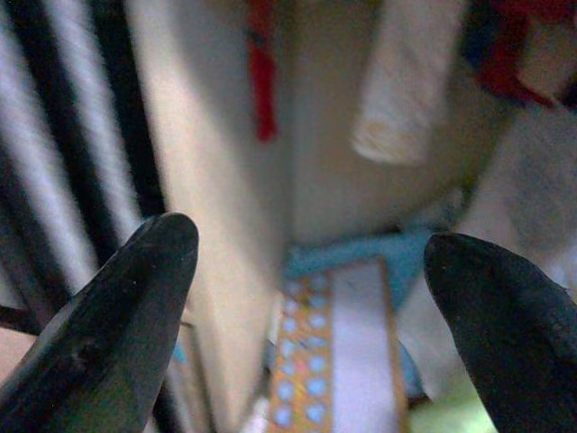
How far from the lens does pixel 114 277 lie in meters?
0.069

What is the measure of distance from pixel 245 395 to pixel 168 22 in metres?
0.515

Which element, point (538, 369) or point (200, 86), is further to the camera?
point (200, 86)

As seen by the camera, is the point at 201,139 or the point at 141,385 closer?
the point at 141,385

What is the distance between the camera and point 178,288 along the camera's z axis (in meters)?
0.087

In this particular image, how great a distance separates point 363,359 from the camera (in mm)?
577

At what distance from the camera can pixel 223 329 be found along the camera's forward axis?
45.4 cm

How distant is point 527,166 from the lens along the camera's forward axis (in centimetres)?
42.4

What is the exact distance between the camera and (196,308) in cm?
41.6

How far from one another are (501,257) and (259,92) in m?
0.379

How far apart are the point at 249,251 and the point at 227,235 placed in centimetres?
8.1

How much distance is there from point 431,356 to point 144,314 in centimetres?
54.2

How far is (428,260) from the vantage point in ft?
0.329

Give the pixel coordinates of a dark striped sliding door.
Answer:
[62, 135]

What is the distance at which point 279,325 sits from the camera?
0.685 metres

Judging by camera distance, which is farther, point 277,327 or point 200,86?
point 277,327

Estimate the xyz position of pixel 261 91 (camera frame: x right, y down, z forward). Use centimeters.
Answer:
(-3.2, -14.3, 41.6)

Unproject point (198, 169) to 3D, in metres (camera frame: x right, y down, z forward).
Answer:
(-0.084, -0.045, 0.344)
